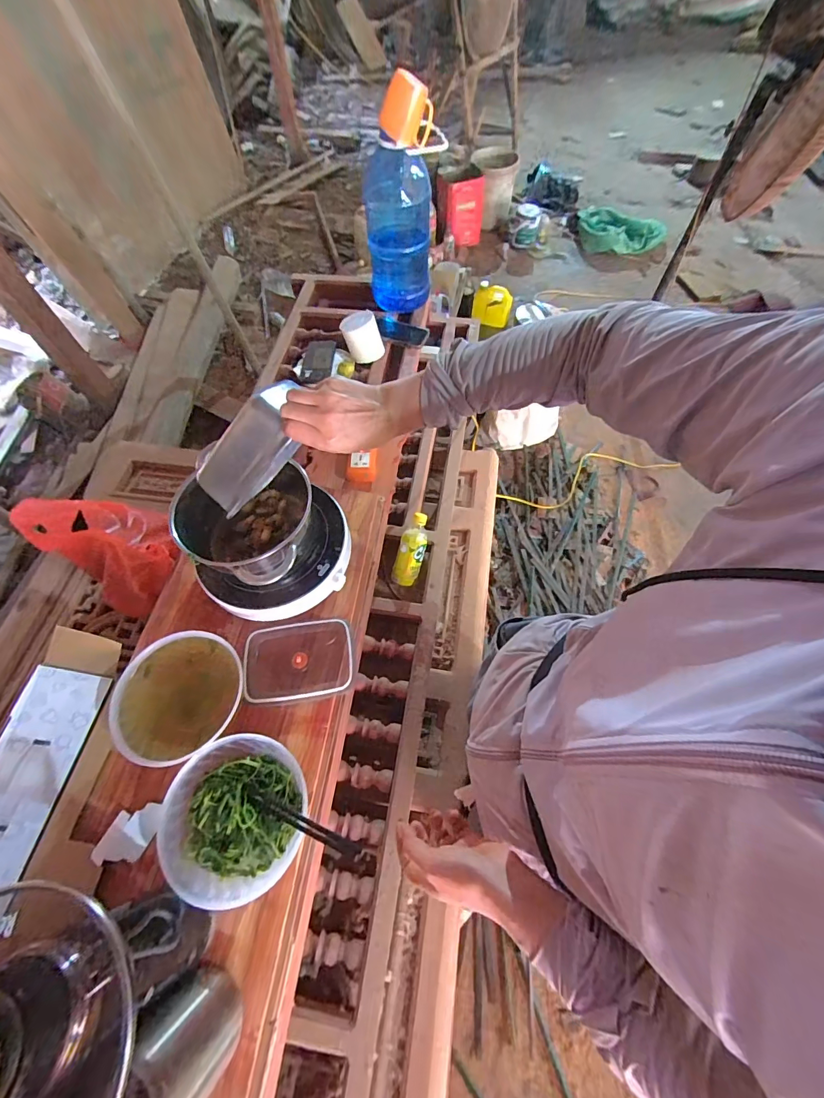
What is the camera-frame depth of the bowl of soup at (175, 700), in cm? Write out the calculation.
Opposite edges: (176, 632), (175, 766)
Actual size across the line of sight ≈ 20.4 cm
Size in pixels = sqrt((176 - 175)^2 + (766 - 632)^2) = 134 px
Focal length ≈ 410 px
Depth = focal length * actual size / size in pixels = 410 * 20.4 / 134 = 62.4 cm
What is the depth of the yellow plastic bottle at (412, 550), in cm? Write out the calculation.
Opposite edges: (422, 512), (401, 587)
Actual size across the line of sight ≈ 18.3 cm
Size in pixels = sqrt((422 - 401)^2 + (587 - 512)^2) = 78 px
Depth = focal length * actual size / size in pixels = 410 * 18.3 / 78 = 96.2 cm
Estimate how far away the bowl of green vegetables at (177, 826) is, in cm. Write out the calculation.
Opposite edges: (231, 734), (231, 910)
Actual size across the line of sight ≈ 23.5 cm
Size in pixels = 910 - 734 = 176 px
Depth = focal length * actual size / size in pixels = 410 * 23.5 / 176 = 54.7 cm
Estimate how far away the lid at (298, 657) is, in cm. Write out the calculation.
Opposite edges: (242, 661), (353, 661)
Actual size across the line of sight ≈ 18.3 cm
Size in pixels = 353 - 242 = 111 px
Depth = focal length * actual size / size in pixels = 410 * 18.3 / 111 = 67.6 cm
